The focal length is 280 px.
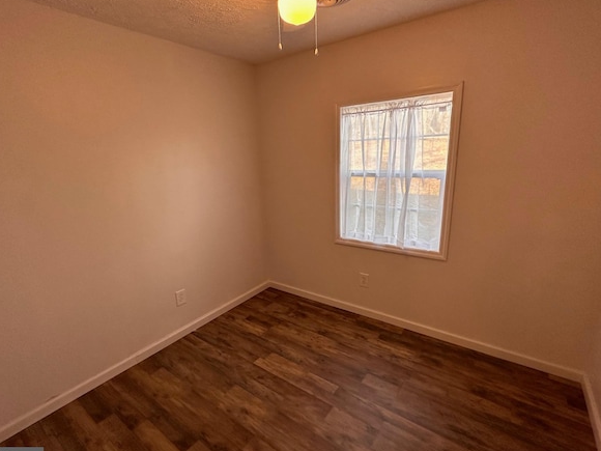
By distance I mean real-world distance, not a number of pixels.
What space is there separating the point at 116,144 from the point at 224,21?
1039 millimetres

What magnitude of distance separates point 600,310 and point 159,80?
10.4ft

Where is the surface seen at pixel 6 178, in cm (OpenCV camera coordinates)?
(-151, -24, 142)

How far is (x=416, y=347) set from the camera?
85.5 inches

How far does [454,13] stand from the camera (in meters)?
1.77

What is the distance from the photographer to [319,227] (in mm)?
2673

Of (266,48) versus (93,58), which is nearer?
(93,58)

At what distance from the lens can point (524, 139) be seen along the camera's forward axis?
5.62ft

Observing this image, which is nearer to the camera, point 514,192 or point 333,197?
point 514,192

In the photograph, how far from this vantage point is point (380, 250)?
2.38 metres

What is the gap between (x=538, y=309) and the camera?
185cm

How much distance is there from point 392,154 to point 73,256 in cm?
224

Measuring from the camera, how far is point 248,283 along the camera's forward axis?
2984 millimetres

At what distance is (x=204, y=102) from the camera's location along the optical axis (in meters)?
2.30

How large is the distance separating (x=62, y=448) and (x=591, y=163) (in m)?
3.20

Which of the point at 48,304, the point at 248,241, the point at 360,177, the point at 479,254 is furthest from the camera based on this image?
the point at 248,241

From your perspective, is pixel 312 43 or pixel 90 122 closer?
pixel 90 122

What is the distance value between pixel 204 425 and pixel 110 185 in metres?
1.57

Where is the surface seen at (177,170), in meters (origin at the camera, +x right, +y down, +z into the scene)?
(-0.96, -0.43, 2.19)

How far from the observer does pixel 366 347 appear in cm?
219

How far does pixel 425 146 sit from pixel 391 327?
1.49 metres

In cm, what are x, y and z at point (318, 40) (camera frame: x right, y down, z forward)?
(14, -142, 217)

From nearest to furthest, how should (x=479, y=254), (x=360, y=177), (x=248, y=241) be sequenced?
(x=479, y=254)
(x=360, y=177)
(x=248, y=241)
